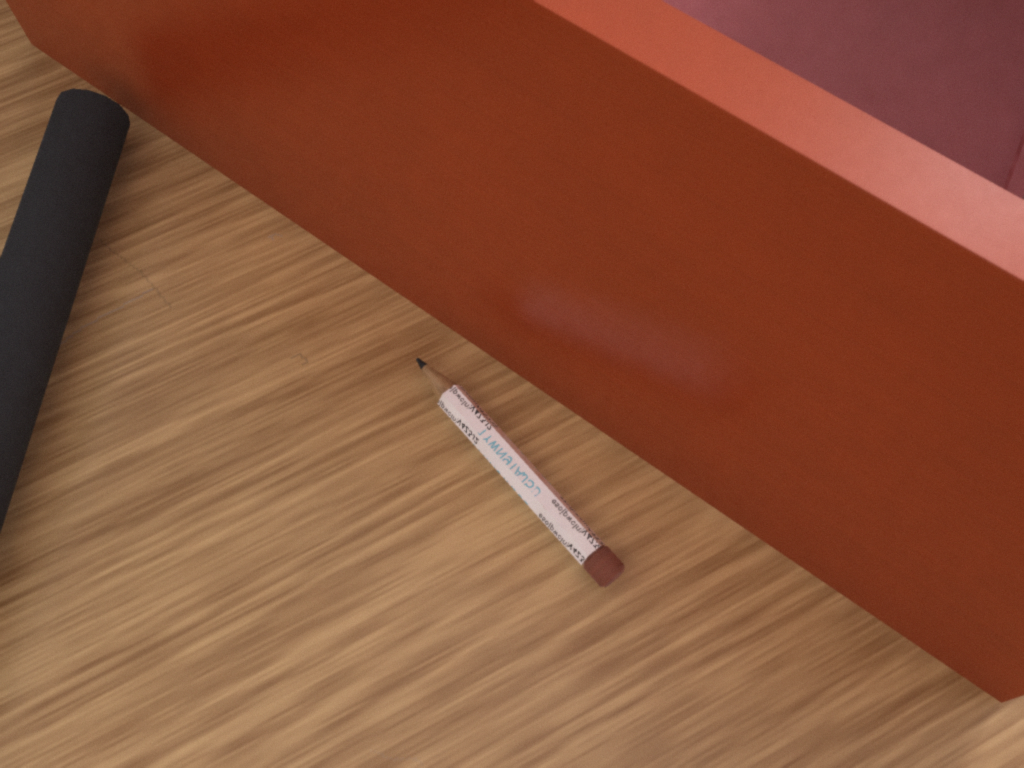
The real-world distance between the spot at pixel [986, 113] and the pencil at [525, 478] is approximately 21 cm.
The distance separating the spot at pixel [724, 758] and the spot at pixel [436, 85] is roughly 20 cm.
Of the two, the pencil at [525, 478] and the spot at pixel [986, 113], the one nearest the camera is the pencil at [525, 478].
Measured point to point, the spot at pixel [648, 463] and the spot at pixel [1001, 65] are 20 cm apart.
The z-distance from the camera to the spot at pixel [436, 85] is 25 cm.
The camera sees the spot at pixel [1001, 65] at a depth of 40 cm.
